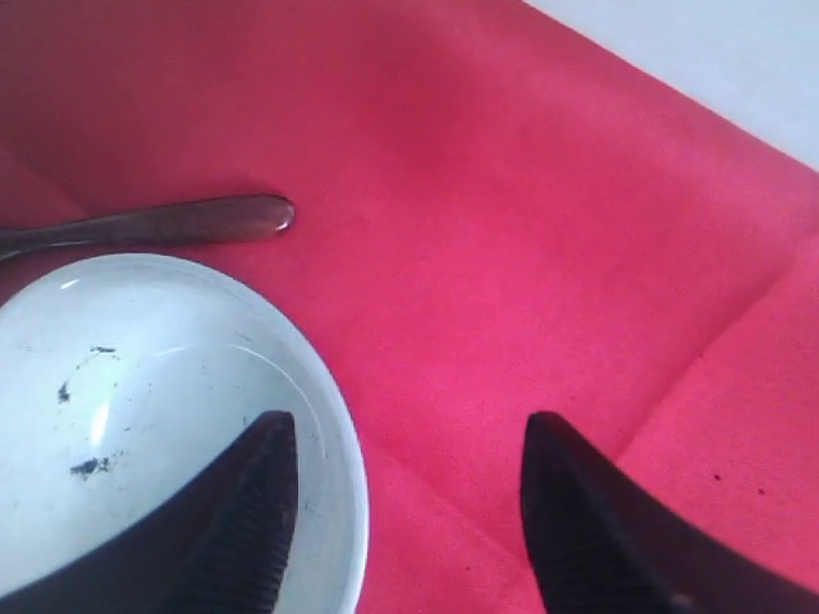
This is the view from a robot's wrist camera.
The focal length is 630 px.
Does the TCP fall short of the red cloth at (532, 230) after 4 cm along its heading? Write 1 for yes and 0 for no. 1
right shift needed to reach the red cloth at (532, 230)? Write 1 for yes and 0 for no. 1
